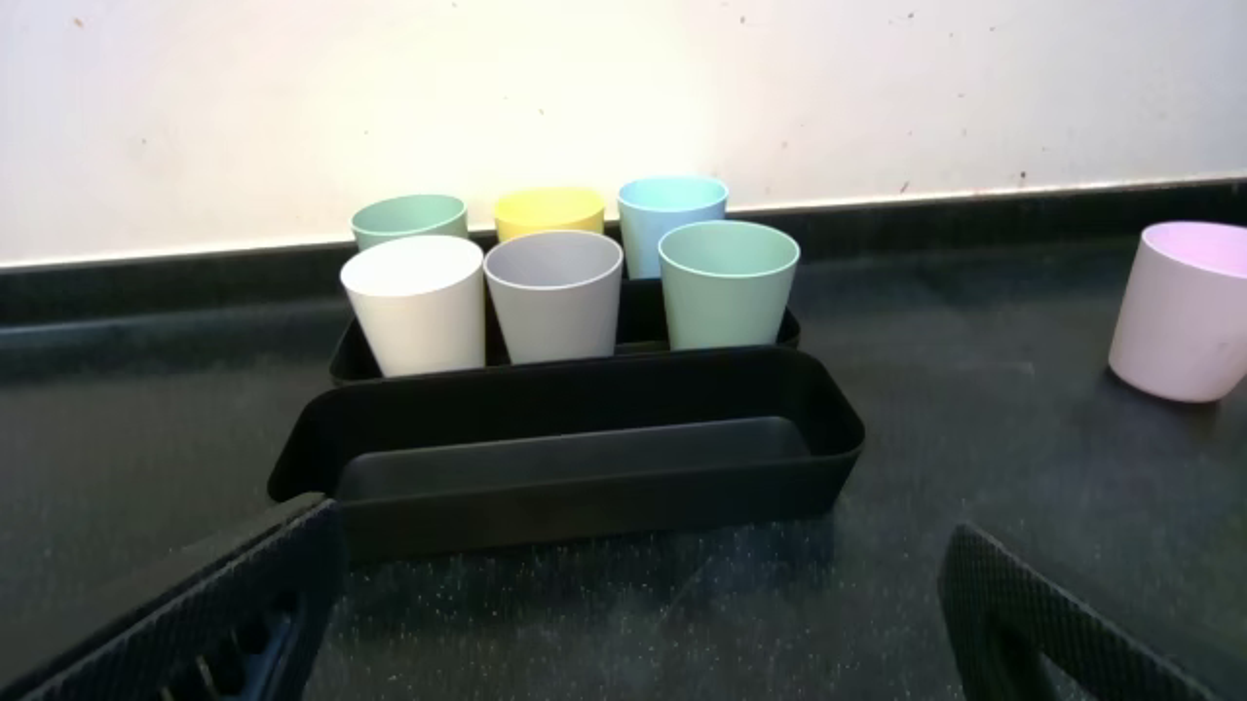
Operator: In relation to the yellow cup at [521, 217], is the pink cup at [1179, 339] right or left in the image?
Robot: right
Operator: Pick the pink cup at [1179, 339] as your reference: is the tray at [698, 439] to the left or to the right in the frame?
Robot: left
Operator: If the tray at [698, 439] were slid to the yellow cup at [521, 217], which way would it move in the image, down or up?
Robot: up
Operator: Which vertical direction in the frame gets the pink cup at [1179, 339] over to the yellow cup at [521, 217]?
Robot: up
